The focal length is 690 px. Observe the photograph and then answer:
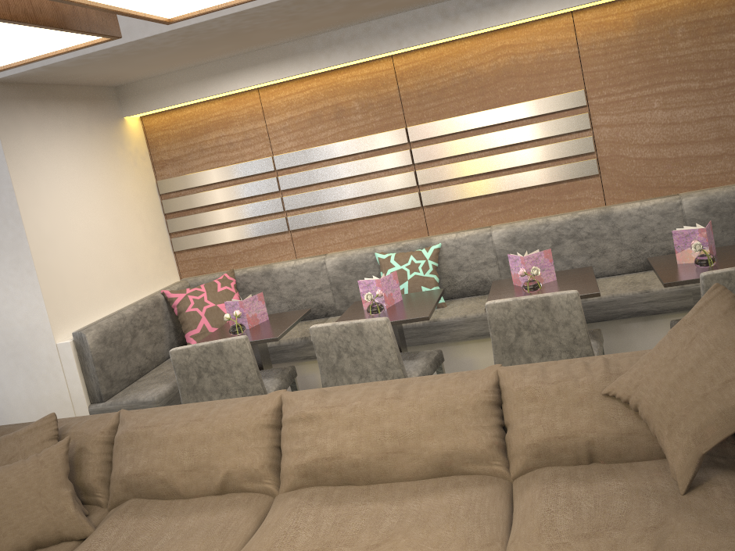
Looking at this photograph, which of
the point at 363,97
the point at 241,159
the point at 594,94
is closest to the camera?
the point at 594,94

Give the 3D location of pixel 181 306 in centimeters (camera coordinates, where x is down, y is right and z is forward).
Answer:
(19, -113, 426)

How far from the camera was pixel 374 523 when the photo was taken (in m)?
2.11

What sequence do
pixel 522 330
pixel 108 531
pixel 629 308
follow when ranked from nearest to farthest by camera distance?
pixel 108 531
pixel 522 330
pixel 629 308

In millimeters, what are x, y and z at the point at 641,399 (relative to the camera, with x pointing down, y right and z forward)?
(352, 780, 1994)

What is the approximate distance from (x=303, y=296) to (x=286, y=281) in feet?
0.48

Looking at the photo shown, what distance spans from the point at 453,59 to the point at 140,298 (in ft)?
7.99

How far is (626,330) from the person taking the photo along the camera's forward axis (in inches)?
147

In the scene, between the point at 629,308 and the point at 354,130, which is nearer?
the point at 629,308

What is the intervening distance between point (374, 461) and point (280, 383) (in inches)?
48.2

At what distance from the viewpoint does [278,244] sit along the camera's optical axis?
4603 mm

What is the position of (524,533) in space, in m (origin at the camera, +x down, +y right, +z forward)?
(0.68, 0.42, 1.90)

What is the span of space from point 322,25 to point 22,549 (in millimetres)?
2809

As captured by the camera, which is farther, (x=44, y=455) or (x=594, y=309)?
(x=594, y=309)

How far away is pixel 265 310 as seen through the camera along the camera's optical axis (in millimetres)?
3852

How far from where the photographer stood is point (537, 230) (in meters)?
3.99

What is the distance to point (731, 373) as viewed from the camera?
5.99 ft

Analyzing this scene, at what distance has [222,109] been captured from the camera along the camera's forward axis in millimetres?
4474

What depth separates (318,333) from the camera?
10.0 feet

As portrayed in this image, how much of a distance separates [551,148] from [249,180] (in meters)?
1.94

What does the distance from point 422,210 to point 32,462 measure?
8.50 feet

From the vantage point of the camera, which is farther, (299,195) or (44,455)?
(299,195)

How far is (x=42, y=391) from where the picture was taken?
373 centimetres
